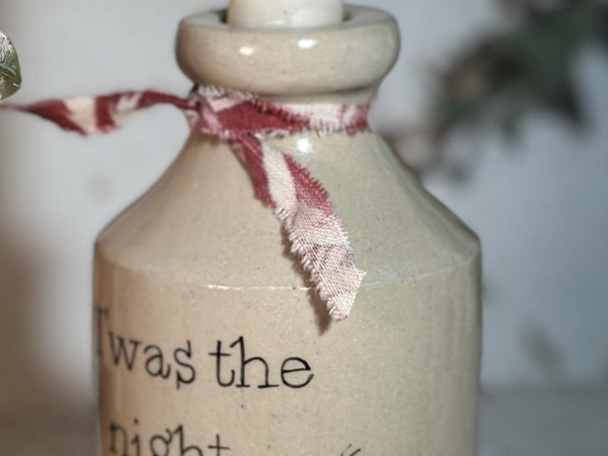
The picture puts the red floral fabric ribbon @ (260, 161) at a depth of 495 millimetres.
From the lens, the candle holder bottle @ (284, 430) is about 491 millimetres away.
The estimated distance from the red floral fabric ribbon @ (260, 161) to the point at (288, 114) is 10 millimetres.
